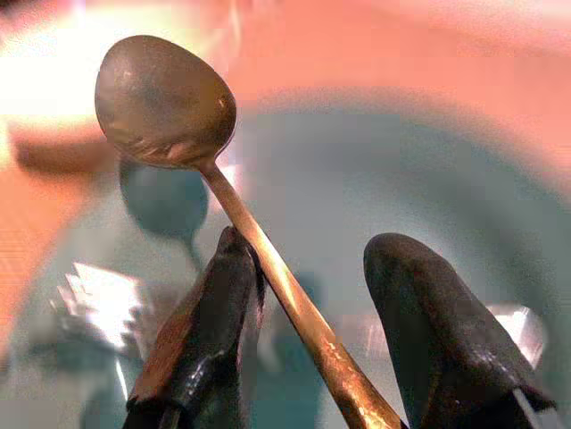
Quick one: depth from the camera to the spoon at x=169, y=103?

It's 129 millimeters away.

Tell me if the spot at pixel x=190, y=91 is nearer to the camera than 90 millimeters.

No

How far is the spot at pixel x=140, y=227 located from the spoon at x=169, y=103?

I'd say 60 millimeters.

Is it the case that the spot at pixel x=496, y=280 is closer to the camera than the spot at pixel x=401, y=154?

Yes

